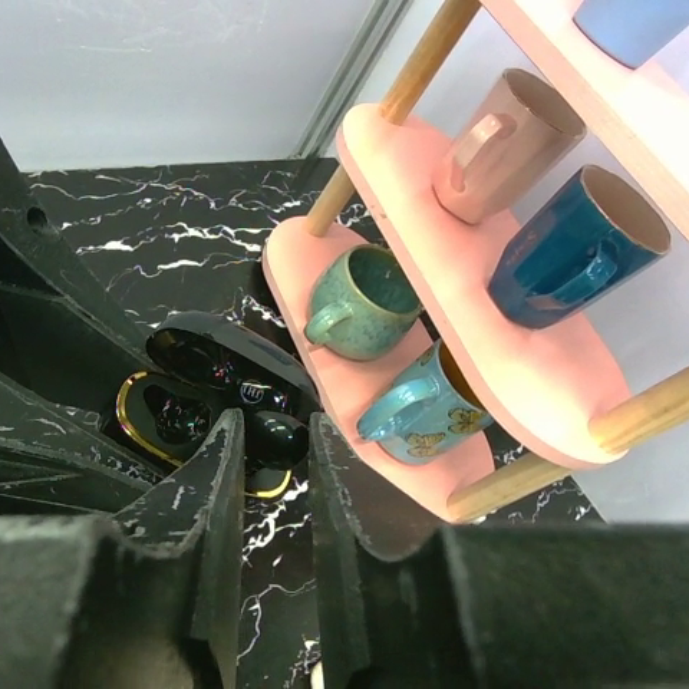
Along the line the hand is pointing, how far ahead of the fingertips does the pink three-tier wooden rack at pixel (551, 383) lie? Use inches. Approx. 7.0 inches
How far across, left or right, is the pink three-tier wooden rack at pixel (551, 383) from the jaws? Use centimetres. 21.0 centimetres to the right
